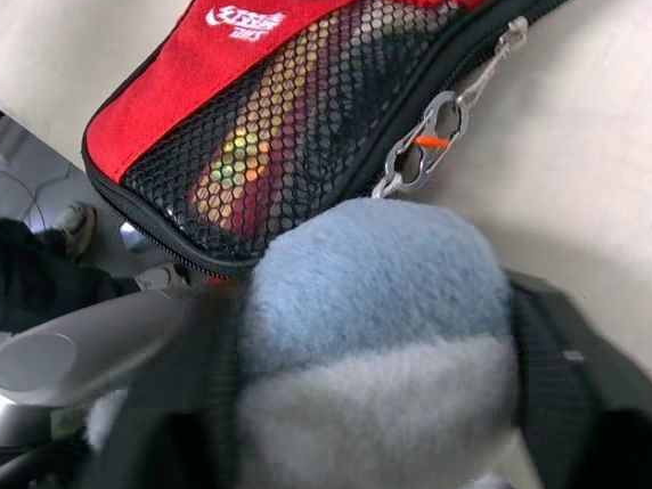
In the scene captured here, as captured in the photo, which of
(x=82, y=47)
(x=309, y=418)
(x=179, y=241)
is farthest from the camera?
(x=82, y=47)

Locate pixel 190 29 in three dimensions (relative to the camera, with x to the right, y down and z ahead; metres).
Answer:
(-0.052, -0.082, 0.170)

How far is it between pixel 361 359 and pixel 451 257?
2.5cm

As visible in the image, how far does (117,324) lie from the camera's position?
1.243ft

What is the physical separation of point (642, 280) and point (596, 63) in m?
0.070

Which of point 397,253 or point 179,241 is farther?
point 179,241

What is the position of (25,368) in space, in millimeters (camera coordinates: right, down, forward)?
(-216, 90, 318)

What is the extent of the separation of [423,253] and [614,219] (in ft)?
0.275

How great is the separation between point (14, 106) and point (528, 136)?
267mm

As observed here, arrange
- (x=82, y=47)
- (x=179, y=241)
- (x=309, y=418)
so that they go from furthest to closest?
1. (x=82, y=47)
2. (x=179, y=241)
3. (x=309, y=418)

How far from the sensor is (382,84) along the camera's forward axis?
136mm

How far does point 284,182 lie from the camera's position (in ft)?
0.435

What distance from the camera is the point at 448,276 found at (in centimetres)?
8.0

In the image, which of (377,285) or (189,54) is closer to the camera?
(377,285)

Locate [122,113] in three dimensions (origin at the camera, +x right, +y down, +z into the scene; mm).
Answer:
(-76, -49, 166)

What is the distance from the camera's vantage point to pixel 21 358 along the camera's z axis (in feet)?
1.058

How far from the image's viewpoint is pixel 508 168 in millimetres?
141

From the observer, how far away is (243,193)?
0.442ft

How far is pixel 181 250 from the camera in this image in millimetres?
134

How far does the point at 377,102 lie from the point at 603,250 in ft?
0.258

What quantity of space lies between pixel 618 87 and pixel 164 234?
5.81 inches

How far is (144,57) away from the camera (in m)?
0.227
